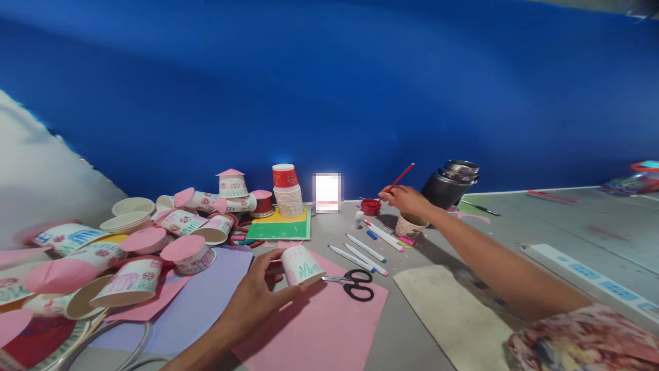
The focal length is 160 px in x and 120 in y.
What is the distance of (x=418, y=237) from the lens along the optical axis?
0.440m

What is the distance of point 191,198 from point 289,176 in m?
0.233

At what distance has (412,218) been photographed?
43.9 cm

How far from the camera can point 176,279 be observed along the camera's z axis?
319 mm

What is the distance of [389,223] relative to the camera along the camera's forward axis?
481 millimetres

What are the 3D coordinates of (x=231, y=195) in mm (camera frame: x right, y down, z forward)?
(-220, 25, 390)

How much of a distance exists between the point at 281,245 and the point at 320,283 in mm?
136

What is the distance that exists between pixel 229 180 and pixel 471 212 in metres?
0.739

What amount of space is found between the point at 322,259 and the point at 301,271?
0.108m

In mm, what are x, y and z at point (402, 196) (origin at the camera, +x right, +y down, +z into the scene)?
(178, 29, 371)

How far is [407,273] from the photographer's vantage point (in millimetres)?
337

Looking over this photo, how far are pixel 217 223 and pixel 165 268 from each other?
0.140 metres

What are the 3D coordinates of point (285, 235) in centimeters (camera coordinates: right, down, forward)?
(-9.7, 16.4, 41.5)

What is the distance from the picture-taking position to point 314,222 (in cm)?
48.5

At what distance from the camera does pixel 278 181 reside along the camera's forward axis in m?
0.413

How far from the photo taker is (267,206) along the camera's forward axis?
47.4cm

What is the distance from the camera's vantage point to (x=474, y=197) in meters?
0.637

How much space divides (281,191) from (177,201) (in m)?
0.234
